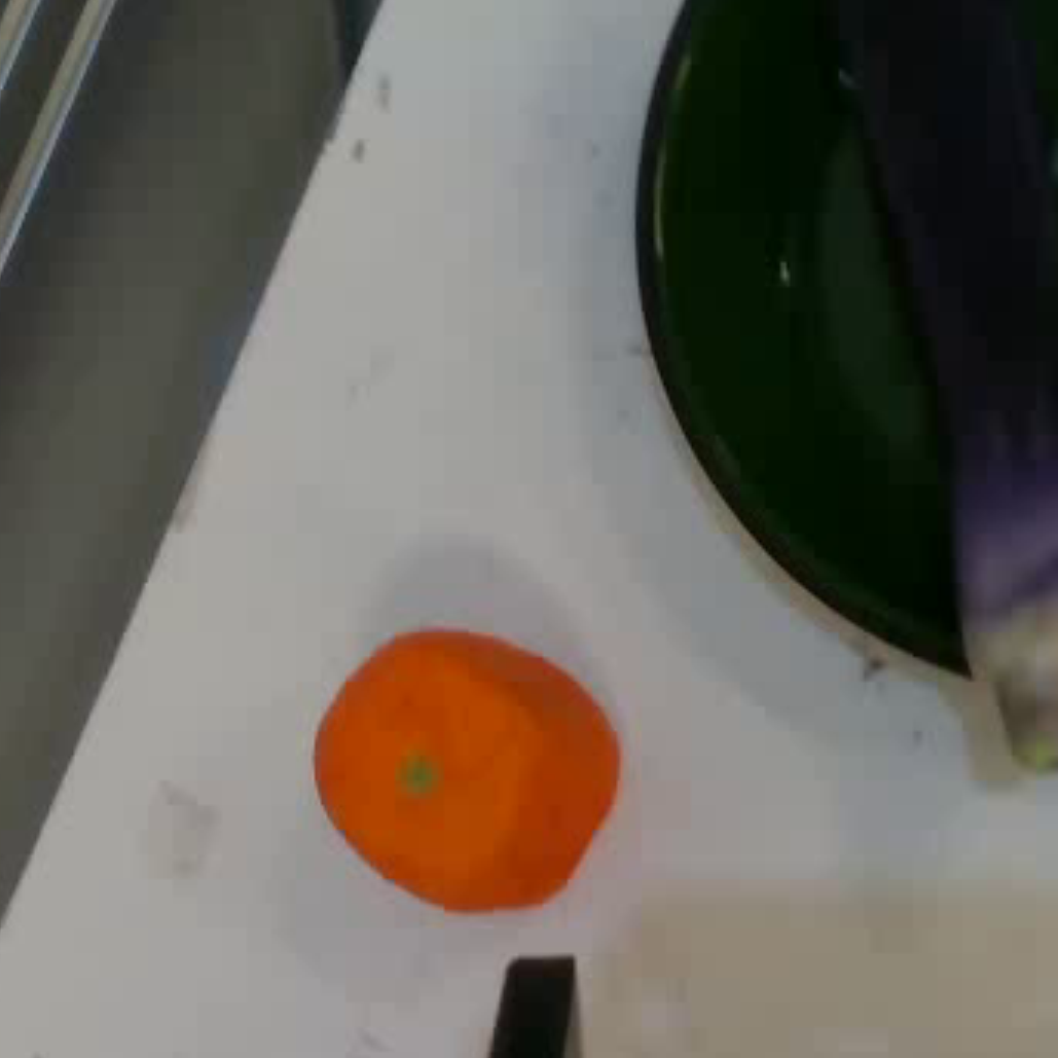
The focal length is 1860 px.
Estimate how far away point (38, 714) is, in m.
0.700
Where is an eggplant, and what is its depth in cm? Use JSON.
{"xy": [991, 340], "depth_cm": 39.7}
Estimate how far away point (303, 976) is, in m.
0.456
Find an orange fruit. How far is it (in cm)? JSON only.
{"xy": [464, 772], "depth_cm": 39.5}
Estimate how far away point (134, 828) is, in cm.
47.5
